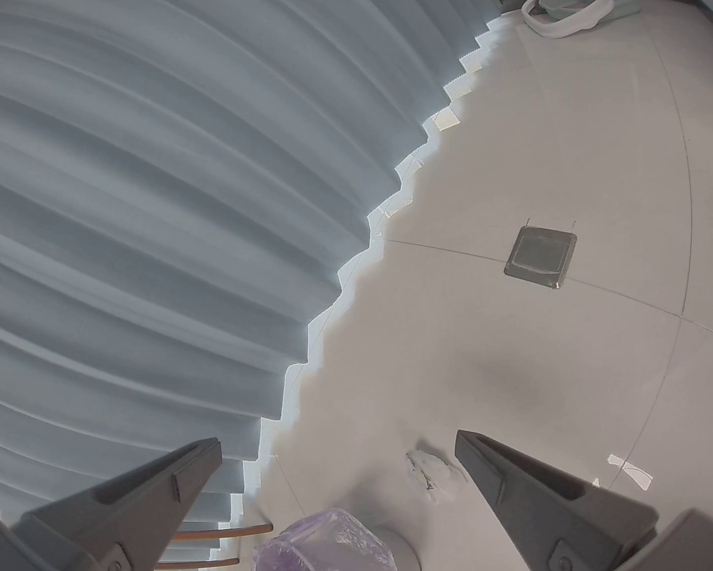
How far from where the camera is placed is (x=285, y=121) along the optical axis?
57.6 centimetres

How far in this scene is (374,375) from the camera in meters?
0.594

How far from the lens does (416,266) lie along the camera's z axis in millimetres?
648

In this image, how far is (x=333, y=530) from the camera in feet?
0.846

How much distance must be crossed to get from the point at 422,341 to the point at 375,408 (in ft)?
0.625

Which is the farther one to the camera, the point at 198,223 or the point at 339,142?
the point at 339,142

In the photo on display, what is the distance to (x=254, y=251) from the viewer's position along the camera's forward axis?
0.599 meters

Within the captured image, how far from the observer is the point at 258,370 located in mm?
749

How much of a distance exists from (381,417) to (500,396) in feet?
0.870

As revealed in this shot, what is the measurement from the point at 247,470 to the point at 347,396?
22.03 inches

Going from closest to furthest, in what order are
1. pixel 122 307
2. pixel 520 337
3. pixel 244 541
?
pixel 520 337, pixel 122 307, pixel 244 541

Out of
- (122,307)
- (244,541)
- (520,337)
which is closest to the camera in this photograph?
(520,337)

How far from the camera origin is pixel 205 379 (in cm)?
61.1

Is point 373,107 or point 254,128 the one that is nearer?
point 254,128

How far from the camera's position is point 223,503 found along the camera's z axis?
0.703 metres

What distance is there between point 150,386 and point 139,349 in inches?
3.99

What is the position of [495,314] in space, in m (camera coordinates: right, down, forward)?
(0.266, 0.050, 0.452)

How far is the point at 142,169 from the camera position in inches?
16.75

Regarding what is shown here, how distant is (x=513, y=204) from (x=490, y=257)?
0.139 meters

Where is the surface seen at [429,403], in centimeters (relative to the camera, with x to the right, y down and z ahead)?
(14.8, 23.2, 46.6)

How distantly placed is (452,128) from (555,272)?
2.029ft

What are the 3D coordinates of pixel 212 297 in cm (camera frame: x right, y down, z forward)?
(-38.0, 2.5, 61.3)

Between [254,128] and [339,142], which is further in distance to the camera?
[339,142]
